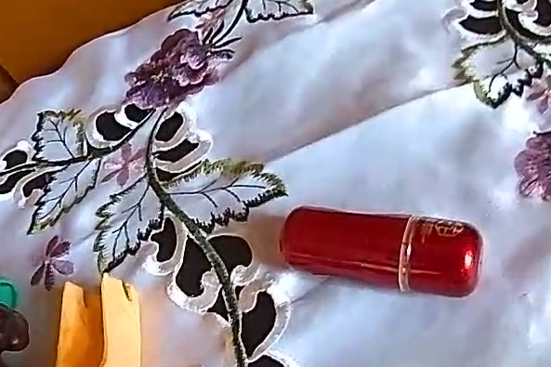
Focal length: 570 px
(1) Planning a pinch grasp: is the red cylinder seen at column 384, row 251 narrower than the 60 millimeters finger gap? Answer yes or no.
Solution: Yes.
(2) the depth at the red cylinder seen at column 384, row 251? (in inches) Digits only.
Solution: 7
